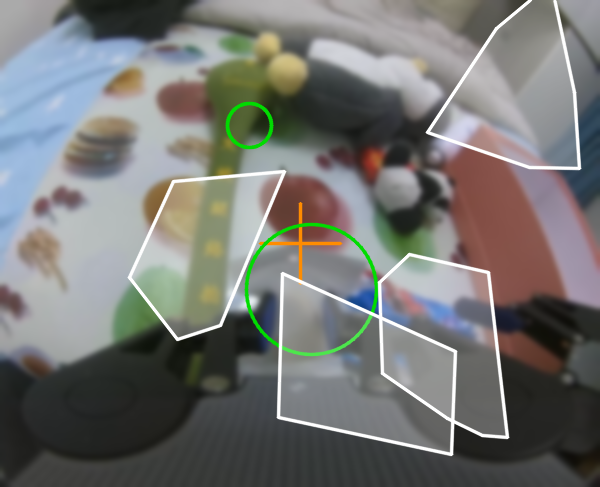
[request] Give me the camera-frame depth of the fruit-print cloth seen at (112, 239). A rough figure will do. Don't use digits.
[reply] twenty-one centimetres
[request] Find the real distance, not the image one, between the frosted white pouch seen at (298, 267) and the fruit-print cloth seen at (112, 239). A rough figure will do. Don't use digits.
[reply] eighteen centimetres
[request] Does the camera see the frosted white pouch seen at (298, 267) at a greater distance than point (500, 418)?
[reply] yes
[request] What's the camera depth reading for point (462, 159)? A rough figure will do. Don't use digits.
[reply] thirty-five centimetres
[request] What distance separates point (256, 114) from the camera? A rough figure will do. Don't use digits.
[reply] thirty centimetres
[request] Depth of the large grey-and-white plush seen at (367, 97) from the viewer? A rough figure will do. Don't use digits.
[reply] thirty centimetres
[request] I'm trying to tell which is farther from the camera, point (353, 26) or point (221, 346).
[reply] point (353, 26)
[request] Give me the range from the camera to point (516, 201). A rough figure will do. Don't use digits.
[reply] twenty-five centimetres
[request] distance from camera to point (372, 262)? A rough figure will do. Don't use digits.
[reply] twenty-eight centimetres
